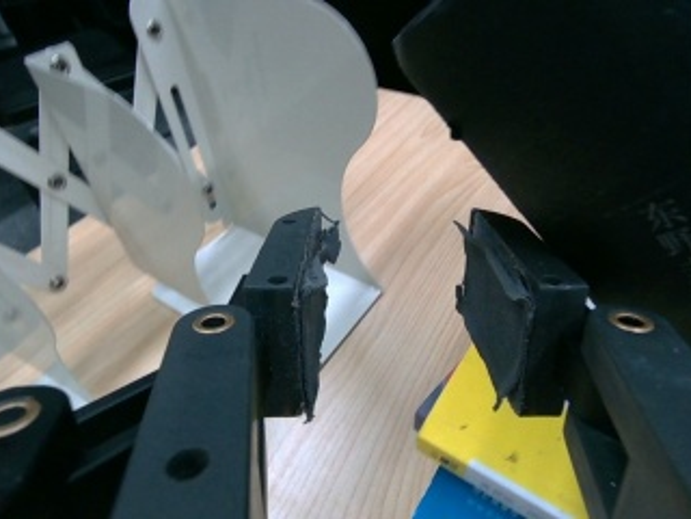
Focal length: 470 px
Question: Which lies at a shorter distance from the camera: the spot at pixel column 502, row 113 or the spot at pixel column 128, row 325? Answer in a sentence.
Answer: Of the two, the spot at pixel column 502, row 113 and the spot at pixel column 128, row 325, the one nearest the camera is the spot at pixel column 502, row 113.

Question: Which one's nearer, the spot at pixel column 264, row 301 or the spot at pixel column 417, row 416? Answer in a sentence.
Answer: Measured from the camera, the closer of the spot at pixel column 264, row 301 and the spot at pixel column 417, row 416 is the spot at pixel column 264, row 301.

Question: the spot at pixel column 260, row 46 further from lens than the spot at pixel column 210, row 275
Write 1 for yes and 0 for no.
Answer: 0

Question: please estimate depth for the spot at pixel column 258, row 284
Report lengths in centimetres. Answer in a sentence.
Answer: The range from the camera to the spot at pixel column 258, row 284 is 8.2cm.

